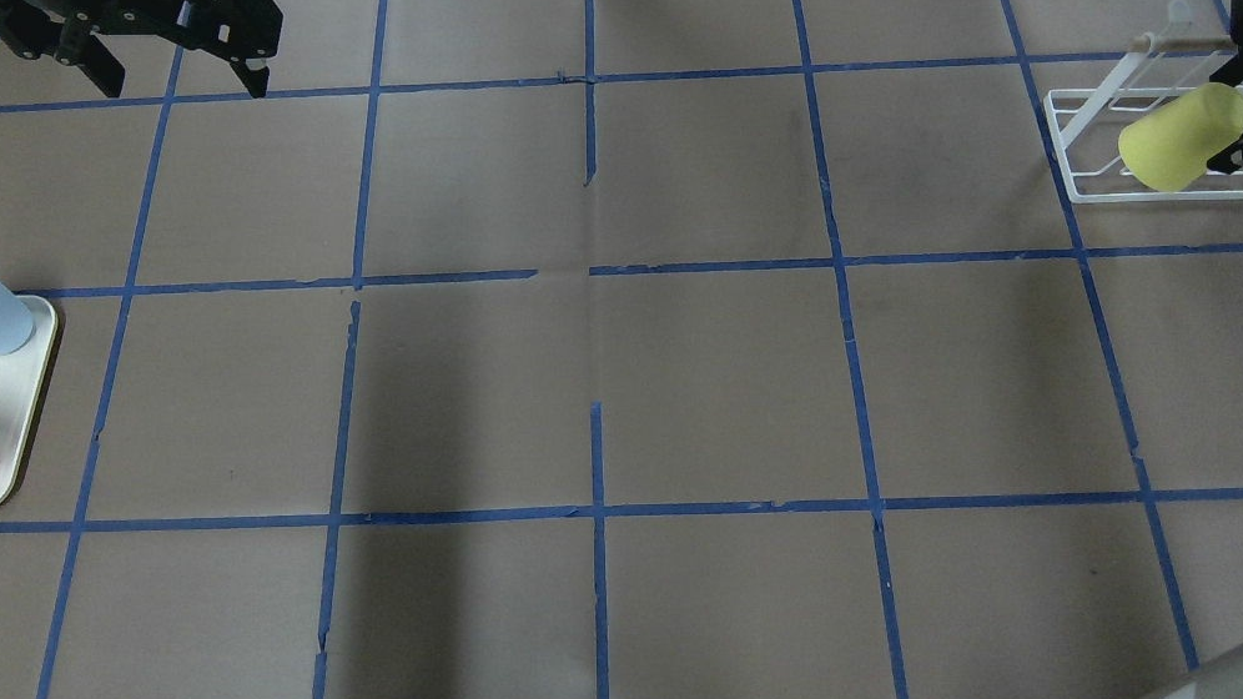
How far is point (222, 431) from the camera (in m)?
0.83
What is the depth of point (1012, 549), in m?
0.75
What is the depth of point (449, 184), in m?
0.94
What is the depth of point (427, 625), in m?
0.75
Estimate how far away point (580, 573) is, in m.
0.76
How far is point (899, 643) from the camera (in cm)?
72.8
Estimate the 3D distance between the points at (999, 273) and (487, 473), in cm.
53.3
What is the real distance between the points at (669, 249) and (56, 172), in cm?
69.0
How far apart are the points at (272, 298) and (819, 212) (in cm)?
57.0
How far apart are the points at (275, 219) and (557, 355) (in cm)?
34.5
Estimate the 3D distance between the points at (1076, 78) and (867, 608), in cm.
61.2
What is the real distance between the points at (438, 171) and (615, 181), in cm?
19.3
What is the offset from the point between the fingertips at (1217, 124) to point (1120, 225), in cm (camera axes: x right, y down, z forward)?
-1.1, 7.9, 11.7
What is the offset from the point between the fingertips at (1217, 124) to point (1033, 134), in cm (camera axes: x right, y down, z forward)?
-7.4, -1.9, 16.1
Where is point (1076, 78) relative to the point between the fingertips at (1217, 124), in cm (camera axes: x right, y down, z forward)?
-1.3, -8.5, 18.9
